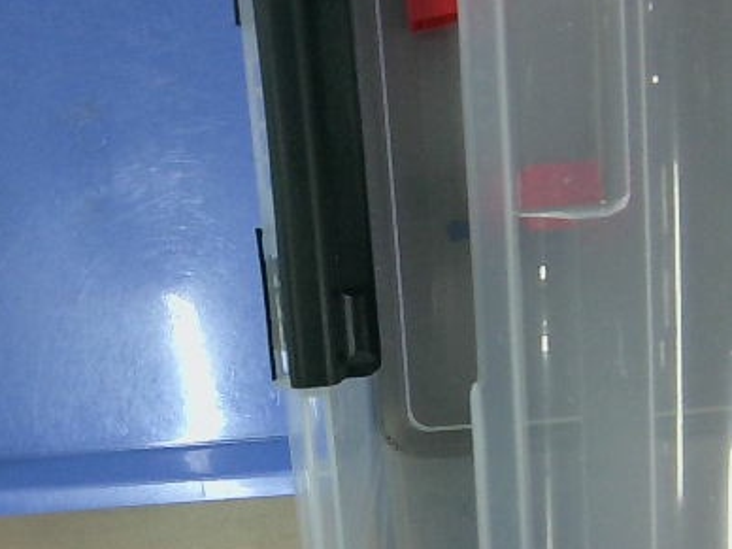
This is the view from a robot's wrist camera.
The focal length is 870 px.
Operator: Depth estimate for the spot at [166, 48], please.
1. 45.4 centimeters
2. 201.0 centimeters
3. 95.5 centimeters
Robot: 1
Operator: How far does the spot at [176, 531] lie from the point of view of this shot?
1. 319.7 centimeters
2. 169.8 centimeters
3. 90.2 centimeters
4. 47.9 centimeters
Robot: 4
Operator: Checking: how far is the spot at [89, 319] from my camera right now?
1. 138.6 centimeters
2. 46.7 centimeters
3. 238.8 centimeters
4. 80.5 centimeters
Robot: 2
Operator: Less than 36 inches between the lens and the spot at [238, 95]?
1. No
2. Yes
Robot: 2
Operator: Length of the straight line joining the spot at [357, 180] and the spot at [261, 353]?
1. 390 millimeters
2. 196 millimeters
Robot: 2
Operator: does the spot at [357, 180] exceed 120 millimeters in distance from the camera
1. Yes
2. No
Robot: 1
